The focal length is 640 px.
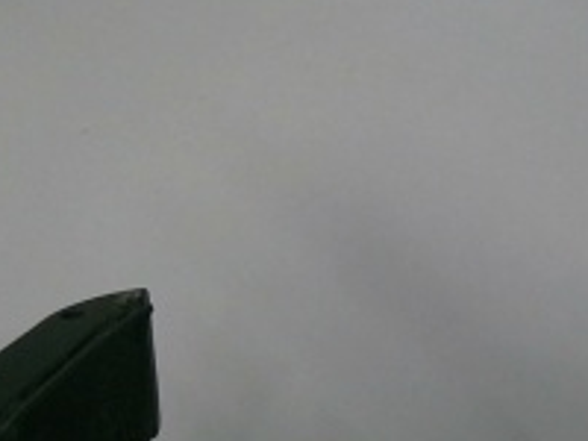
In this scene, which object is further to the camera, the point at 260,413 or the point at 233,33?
the point at 233,33

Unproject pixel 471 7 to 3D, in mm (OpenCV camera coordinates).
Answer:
(59, -71, 210)

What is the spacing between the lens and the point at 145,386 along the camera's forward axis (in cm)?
8.8

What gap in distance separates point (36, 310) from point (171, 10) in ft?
0.375

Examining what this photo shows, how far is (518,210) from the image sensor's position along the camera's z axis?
156mm

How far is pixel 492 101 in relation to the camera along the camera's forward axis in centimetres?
18.1

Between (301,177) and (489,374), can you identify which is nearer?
(489,374)

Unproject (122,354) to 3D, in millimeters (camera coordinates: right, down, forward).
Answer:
(-21, 17, 83)

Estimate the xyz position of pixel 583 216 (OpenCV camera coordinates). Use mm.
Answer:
(73, -1, 153)

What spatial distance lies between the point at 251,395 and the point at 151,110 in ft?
0.315

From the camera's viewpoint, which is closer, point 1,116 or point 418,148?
point 418,148

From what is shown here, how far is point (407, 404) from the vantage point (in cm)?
12.9

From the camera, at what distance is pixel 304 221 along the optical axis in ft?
0.533

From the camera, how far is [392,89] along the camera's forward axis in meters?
0.189

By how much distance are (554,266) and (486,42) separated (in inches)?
3.37

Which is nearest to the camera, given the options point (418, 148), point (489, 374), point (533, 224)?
point (489, 374)

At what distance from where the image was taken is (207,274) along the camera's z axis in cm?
15.7

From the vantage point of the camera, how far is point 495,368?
5.16 inches

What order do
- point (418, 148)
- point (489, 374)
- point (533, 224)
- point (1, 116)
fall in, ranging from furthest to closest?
point (1, 116) → point (418, 148) → point (533, 224) → point (489, 374)

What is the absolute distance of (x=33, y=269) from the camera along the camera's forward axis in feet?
0.540

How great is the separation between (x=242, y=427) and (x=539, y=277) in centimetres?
7.5

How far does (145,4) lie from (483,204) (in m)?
0.137

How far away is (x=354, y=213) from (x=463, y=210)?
28mm
